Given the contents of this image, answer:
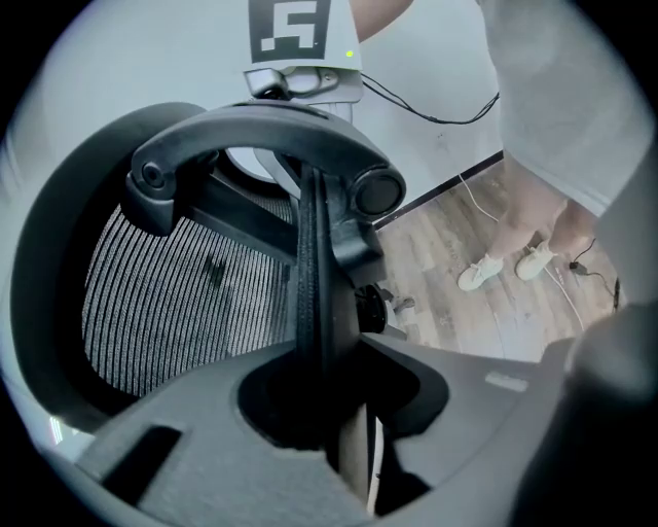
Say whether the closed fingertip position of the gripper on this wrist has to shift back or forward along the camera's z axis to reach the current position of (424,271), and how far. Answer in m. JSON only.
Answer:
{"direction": "forward", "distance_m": 0.780}

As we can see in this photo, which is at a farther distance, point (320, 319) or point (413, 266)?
point (413, 266)

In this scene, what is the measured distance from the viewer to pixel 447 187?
0.855 m

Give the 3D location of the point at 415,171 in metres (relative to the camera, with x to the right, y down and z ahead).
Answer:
(0.507, -0.548, 0.783)

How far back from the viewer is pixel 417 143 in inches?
24.81

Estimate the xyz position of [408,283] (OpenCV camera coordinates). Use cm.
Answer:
(50.5, 13.6, 94.4)

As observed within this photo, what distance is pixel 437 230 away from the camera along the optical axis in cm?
88.6

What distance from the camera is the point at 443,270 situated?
80.4cm

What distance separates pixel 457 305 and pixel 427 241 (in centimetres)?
43.9

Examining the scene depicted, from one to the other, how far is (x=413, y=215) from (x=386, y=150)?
0.529 meters

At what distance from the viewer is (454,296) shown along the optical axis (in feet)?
2.361

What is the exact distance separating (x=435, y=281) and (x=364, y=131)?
2.967 ft

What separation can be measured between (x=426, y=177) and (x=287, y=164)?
1013mm

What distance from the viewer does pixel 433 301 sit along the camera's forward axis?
0.801 metres

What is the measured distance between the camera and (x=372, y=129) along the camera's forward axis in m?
0.589

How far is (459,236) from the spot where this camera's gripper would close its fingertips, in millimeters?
1035

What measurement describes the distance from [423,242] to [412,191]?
34.6cm

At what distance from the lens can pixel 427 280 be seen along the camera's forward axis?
86.3 centimetres

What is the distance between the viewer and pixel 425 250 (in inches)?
36.16

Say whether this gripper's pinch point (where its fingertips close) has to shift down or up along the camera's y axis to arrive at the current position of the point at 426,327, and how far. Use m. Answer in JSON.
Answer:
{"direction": "down", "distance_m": 0.327}

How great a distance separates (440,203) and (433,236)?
0.252 metres

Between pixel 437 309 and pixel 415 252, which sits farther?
pixel 415 252

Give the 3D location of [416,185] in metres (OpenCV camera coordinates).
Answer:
(0.557, -0.500, 0.873)

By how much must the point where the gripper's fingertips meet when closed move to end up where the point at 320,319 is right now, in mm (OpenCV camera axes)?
(-14, -24, -32)

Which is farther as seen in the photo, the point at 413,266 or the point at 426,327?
the point at 413,266
